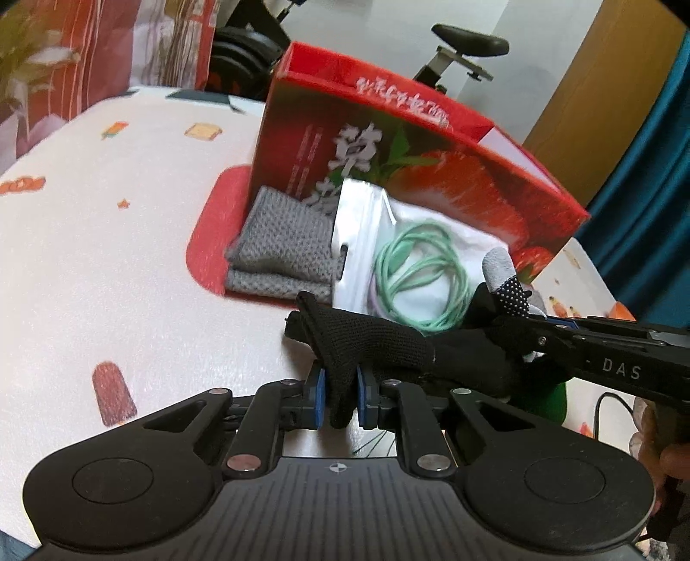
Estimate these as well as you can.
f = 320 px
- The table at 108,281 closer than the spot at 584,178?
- yes
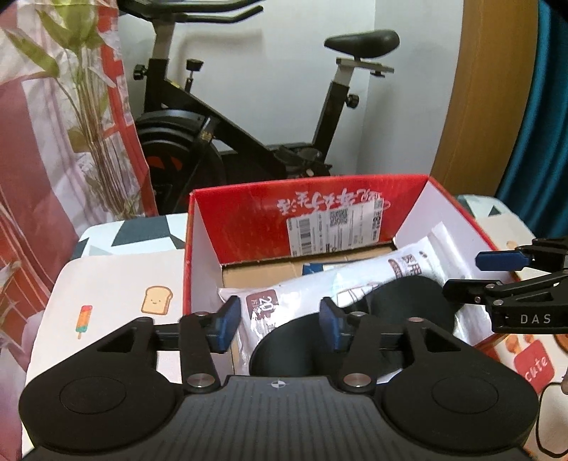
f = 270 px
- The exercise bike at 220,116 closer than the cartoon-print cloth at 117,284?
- no
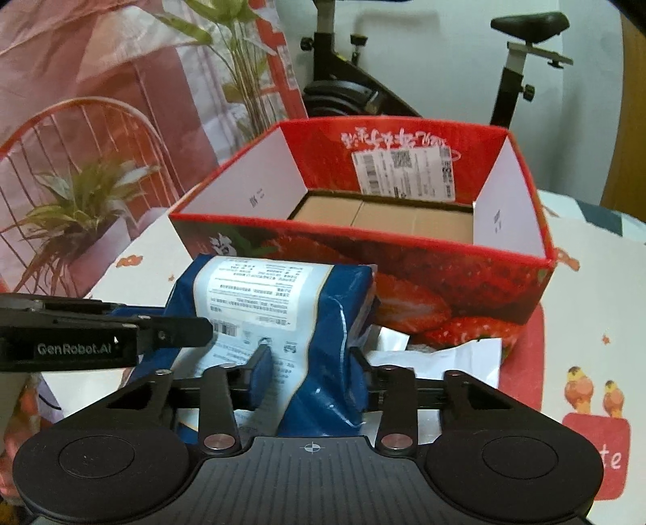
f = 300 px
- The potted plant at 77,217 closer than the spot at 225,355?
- no
